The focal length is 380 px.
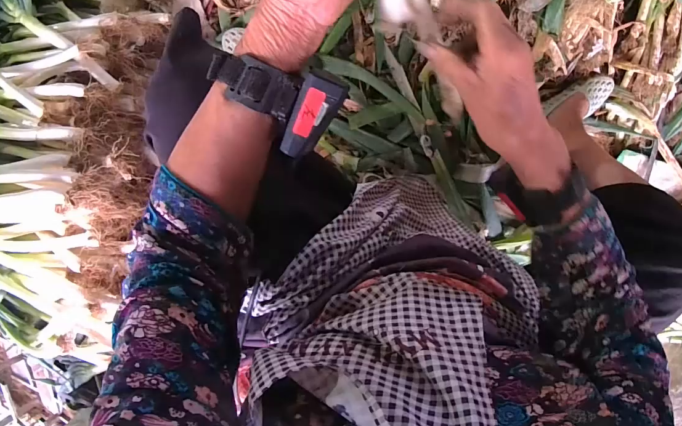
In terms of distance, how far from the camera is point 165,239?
28.1 centimetres

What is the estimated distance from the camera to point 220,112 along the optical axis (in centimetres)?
26.5

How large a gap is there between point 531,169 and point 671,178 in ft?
2.58

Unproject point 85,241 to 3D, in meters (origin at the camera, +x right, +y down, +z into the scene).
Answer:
(-0.421, 0.066, 0.518)

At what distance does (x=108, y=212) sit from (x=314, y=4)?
466 mm

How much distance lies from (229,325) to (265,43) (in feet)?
0.75

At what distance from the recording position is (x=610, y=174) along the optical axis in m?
0.50

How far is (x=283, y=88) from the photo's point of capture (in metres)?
0.27

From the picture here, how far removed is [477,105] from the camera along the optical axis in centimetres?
27.0

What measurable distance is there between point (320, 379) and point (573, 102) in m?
0.69

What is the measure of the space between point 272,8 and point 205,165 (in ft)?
0.42

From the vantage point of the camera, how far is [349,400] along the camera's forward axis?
0.21 metres

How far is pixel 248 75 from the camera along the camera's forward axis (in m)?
0.25

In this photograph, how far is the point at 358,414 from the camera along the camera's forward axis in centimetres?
20.2

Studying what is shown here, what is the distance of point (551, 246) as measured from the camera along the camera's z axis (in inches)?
11.53

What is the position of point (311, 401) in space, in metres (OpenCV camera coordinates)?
(-0.022, 0.127, 0.231)

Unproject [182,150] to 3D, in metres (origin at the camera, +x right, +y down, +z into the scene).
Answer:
(-0.127, -0.045, 0.280)
